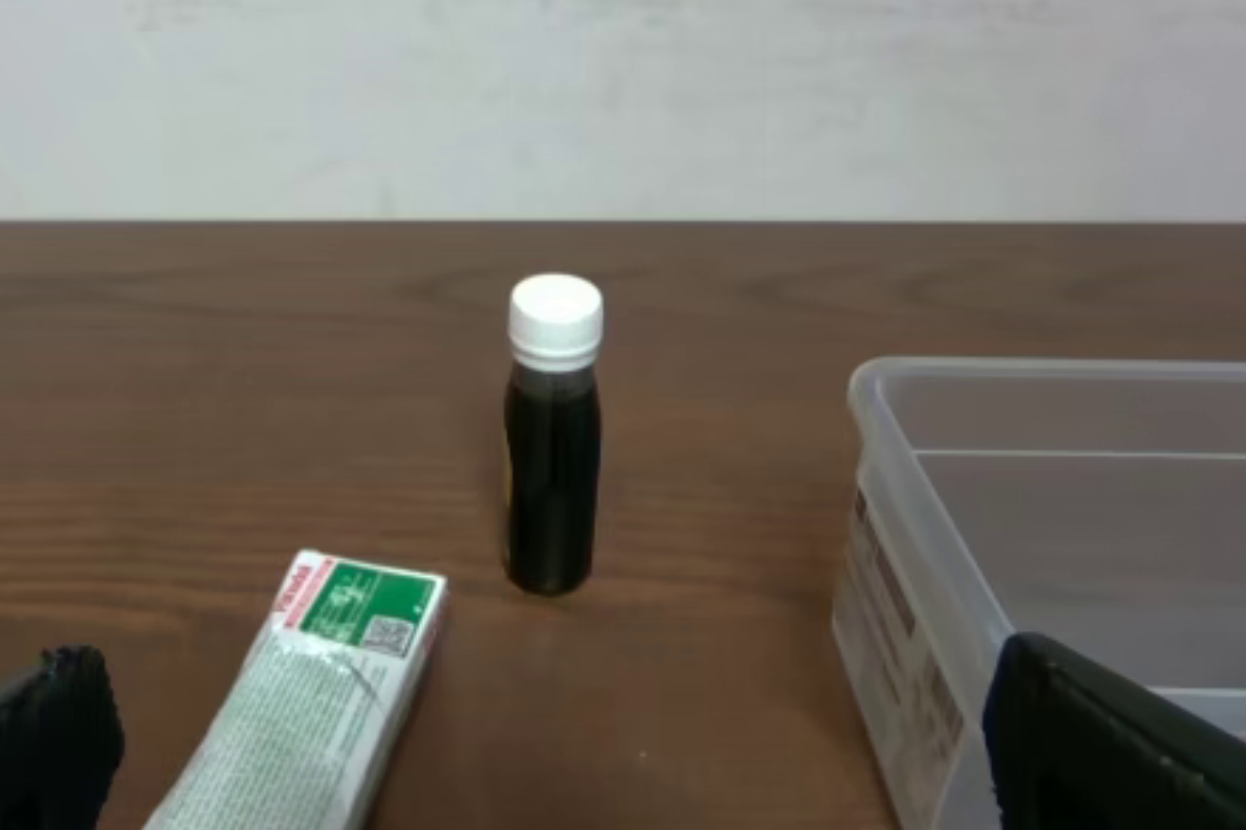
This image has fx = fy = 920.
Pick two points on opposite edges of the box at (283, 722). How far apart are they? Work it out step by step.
Physical size ~ 4.9 cm
Opposite edges: (229, 691), (377, 775)
Size in the image = sqrt((377 - 229)**2 + (775 - 691)**2) = 170 px
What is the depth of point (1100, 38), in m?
0.565
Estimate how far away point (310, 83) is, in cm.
56.7
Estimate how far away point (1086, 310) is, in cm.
53.0
